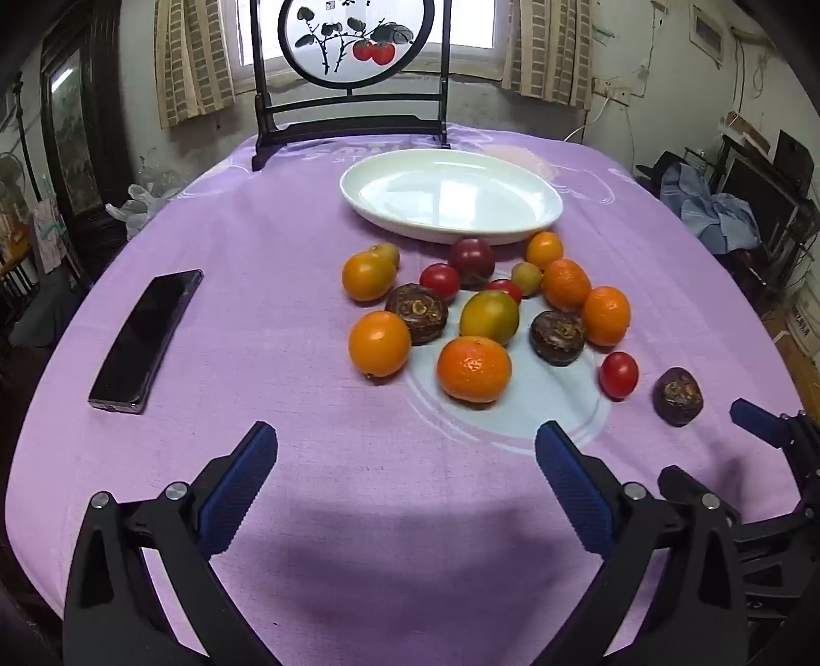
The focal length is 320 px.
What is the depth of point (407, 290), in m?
0.22
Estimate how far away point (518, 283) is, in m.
0.24
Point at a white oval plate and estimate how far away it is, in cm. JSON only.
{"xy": [434, 195], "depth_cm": 35.5}
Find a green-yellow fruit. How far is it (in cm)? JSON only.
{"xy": [491, 313], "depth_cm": 19.0}
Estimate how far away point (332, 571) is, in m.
0.12
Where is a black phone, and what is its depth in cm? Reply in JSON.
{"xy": [141, 350], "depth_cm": 19.5}
